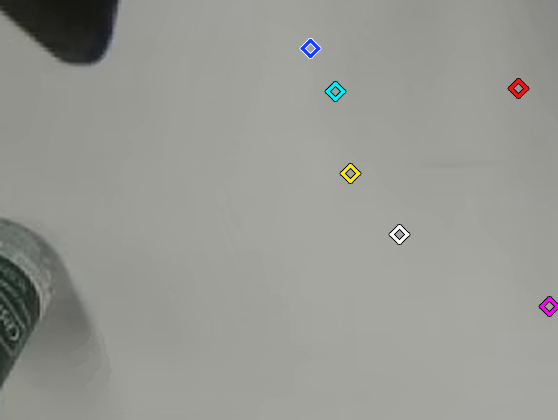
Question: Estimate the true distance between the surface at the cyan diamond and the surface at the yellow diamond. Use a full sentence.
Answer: Measured point to point, the surface at the cyan diamond and the surface at the yellow diamond are 4.2 cm apart.

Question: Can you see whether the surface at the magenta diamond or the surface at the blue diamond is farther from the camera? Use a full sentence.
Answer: Between the surface at the magenta diamond and the surface at the blue diamond, the one lying at greater depth is the surface at the magenta diamond.

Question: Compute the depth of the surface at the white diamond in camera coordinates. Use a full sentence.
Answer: From the viewpoint of this photo, the surface at the white diamond is 44.1 cm away.

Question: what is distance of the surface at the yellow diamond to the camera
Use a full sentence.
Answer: The surface at the yellow diamond appears at a camera distance of 42.3 cm.

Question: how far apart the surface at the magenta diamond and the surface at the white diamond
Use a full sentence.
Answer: Measured in 3D, the distance from the surface at the magenta diamond to the surface at the white diamond is 8.8 cm.

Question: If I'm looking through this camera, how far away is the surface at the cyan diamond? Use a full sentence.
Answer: The range from the camera to the surface at the cyan diamond is 39.9 cm.

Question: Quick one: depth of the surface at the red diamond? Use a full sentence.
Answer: The surface at the red diamond lies at roughly 38.9 cm from the camera.

